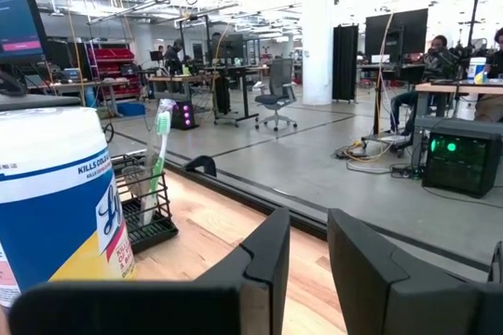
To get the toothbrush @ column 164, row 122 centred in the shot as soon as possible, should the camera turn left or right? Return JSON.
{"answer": "left"}
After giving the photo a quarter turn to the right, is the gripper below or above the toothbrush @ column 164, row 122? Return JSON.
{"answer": "below"}
